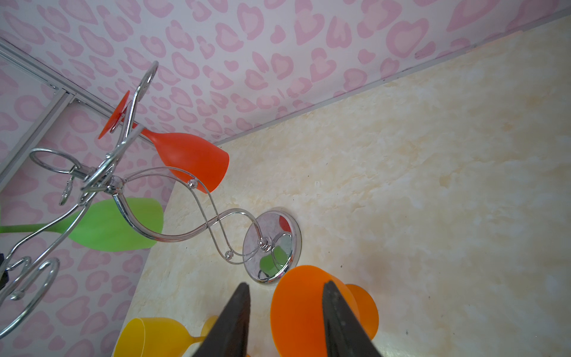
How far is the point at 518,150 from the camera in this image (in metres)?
0.283

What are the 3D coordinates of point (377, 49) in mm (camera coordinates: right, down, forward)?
(203, -264, 433)

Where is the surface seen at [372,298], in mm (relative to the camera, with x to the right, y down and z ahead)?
(135, 171, 305)

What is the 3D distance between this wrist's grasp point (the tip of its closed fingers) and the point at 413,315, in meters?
0.282

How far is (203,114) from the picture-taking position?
687 mm

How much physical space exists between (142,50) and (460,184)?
74.0 cm

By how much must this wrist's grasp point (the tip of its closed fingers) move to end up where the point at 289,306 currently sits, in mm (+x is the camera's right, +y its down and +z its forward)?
(7, 73, 113)

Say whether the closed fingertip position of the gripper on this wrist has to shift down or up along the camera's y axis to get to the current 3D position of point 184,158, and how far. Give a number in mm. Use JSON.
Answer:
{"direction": "up", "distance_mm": 82}

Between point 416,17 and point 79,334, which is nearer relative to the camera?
point 416,17

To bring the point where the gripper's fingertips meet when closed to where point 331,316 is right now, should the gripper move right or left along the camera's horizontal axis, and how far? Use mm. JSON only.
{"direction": "right", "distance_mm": 19}

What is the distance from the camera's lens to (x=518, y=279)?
0.236 m

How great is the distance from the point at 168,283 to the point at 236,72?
596 millimetres

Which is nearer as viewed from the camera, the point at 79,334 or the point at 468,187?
the point at 468,187

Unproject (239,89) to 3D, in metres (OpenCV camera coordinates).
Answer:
(-0.127, -0.244, 0.575)

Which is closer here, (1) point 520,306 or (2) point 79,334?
(1) point 520,306

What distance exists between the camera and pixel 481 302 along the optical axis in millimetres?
245

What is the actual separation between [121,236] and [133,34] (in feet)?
1.525

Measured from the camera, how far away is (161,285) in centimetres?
60.2

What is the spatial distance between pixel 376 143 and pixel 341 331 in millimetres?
399

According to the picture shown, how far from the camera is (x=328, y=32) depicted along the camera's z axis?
41.8 centimetres

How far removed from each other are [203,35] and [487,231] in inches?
24.61

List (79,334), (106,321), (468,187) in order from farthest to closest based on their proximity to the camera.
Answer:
(106,321) → (79,334) → (468,187)

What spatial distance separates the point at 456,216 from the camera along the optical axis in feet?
0.957

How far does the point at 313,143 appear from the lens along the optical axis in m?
0.499

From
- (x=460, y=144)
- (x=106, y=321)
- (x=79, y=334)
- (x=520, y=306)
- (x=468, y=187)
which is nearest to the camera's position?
(x=520, y=306)

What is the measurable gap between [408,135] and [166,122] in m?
0.783

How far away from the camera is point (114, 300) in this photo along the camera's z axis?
683 millimetres
